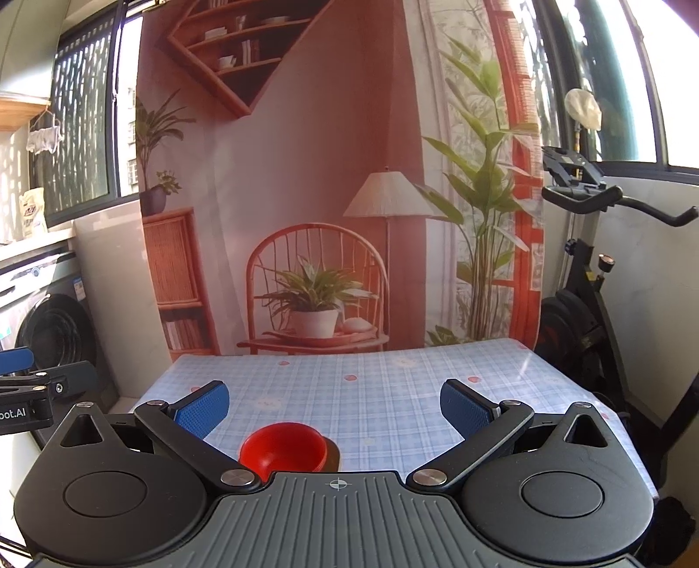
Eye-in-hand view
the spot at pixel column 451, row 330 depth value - 0.980 meters
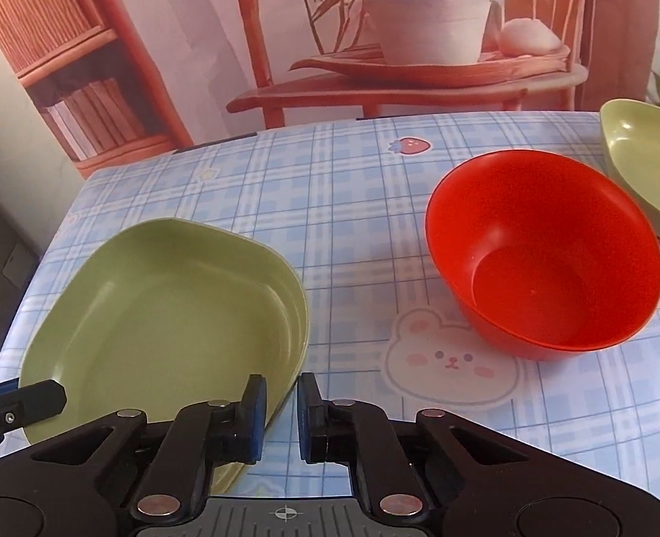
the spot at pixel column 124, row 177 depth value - 0.364 meters
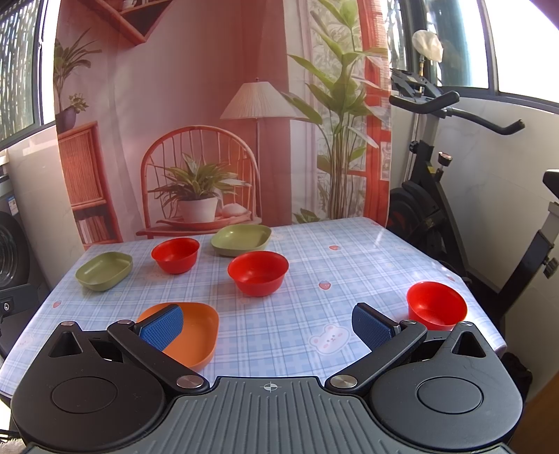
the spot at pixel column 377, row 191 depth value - 0.936 meters
